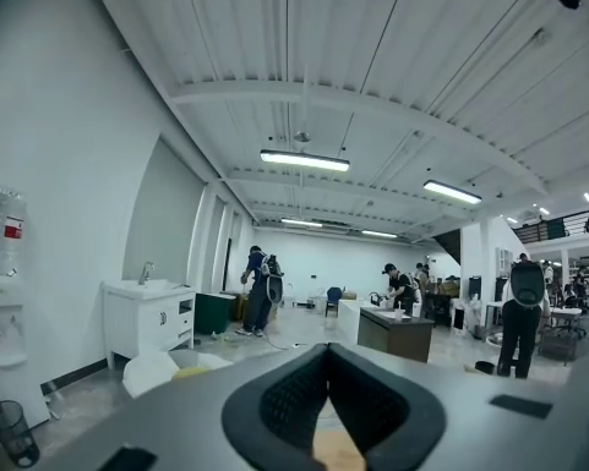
Is the point at column 492, row 241 or is the point at column 397, row 244 the farther one from the camera? Answer in a sentence. In this photo, of the point at column 492, row 241 and the point at column 397, row 244, the more distant one is the point at column 397, row 244.
What's the distance from my viewpoint to the point at column 326, row 328? Answer in a sentence. Relative to the camera, the point at column 326, row 328 sits at a depth of 3.52 metres.
Could you tell me how far apart the point at column 326, row 328 and the point at column 454, row 315 really are? Answer in a sentence. The real-world distance between the point at column 326, row 328 and the point at column 454, row 315 is approximately 2.90 metres.
Calculate the distance from the point at column 240, row 340 to the point at column 261, row 324. Answer in a sentence. The straight-line distance between the point at column 240, row 340 and the point at column 261, row 324 is 0.44 metres.
